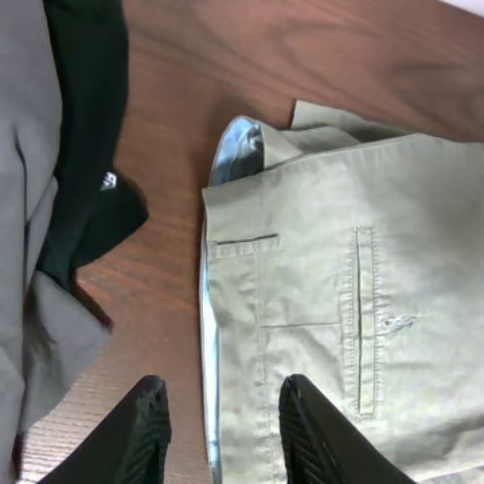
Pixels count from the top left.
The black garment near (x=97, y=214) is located 9.2 inches from the end effector's fingertips.
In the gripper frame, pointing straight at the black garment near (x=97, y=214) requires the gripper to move down.
